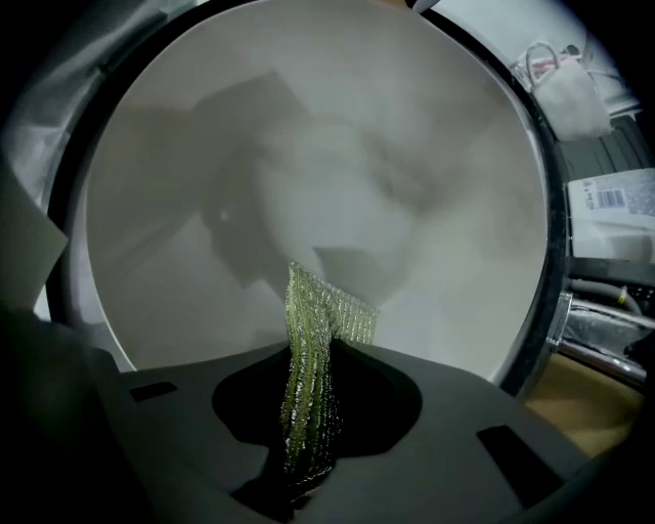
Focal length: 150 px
[INFO] depth reading for the point at (357, 354) (millimetres): 80
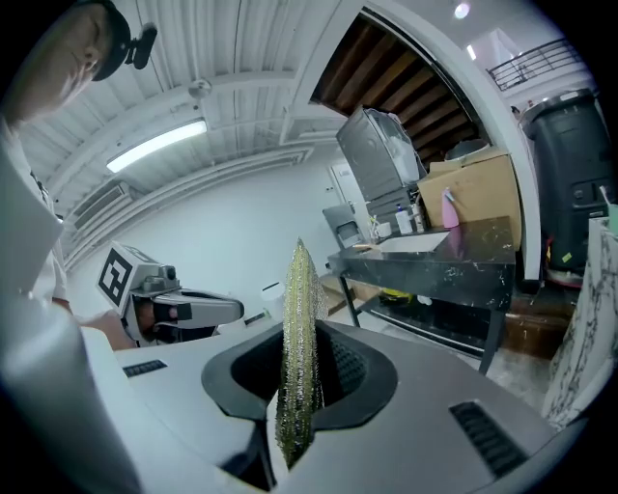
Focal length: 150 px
[INFO] depth reading for the scrubber at (299, 346) (millimetres): 69
